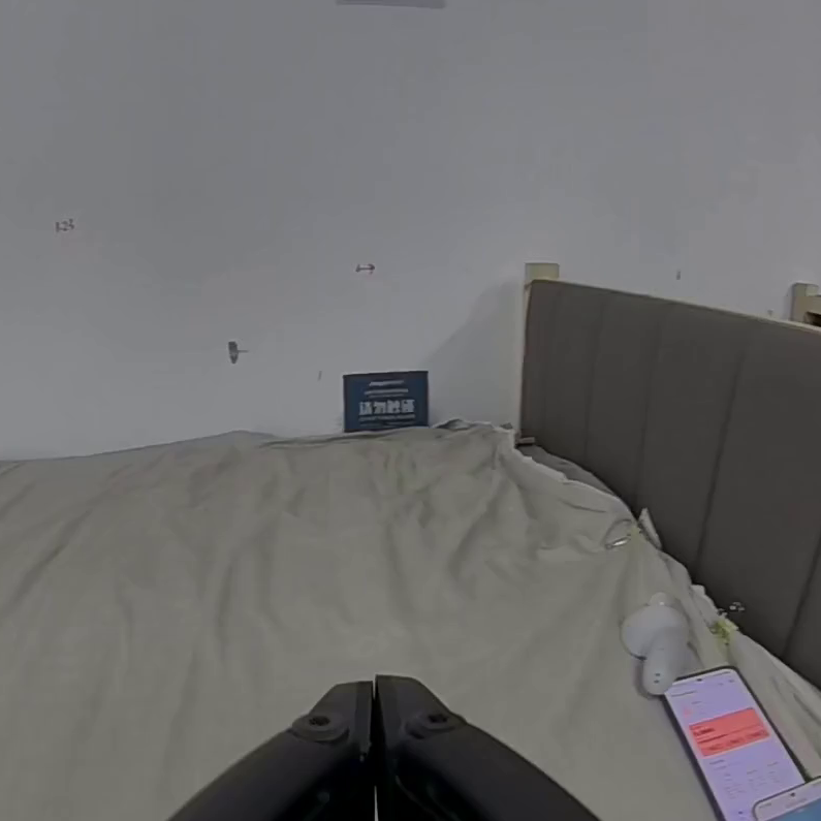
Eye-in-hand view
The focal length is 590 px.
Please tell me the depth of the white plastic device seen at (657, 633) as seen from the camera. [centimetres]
47.5 cm or so.

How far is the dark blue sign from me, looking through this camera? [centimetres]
I'd say 121.4 cm.

